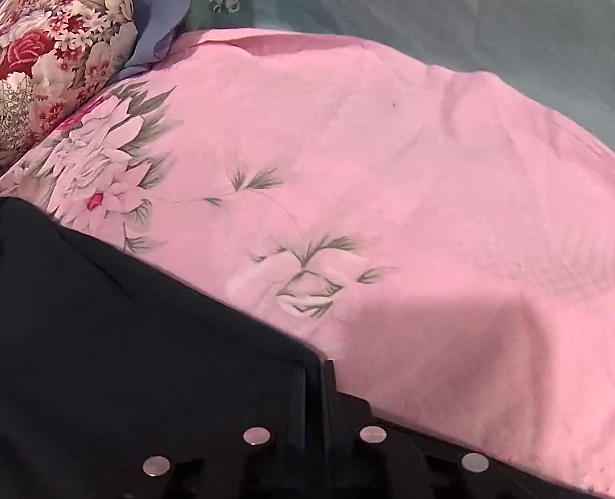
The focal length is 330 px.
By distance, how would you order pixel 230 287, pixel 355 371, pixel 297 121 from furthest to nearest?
pixel 297 121
pixel 230 287
pixel 355 371

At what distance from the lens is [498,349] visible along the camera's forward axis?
122 millimetres

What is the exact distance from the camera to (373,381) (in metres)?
0.121

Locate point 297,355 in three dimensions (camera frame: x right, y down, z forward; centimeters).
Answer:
(-0.4, 4.2, 12.7)

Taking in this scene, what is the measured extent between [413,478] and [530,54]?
29.5 centimetres

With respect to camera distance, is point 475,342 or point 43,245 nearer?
point 475,342

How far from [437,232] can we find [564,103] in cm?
18.6

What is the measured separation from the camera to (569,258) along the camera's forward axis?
0.145 meters

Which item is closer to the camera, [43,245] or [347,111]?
[43,245]

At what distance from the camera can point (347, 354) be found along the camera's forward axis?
12.8 centimetres

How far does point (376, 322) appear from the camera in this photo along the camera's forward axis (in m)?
0.135

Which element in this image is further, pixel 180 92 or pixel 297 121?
pixel 180 92

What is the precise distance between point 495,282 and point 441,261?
0.030m

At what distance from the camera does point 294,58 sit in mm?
283

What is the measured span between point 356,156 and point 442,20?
0.171 meters

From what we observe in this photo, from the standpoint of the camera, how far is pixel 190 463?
0.203 ft

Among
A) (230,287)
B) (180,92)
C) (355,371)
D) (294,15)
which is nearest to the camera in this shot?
(355,371)

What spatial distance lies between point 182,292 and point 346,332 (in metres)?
0.078

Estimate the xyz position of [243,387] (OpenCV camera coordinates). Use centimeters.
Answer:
(-2.6, 5.5, 12.1)

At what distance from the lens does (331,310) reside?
5.49 inches

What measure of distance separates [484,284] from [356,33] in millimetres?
281

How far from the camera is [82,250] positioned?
164 millimetres

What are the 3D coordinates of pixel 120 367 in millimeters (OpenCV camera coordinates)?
(-87, 52, 127)
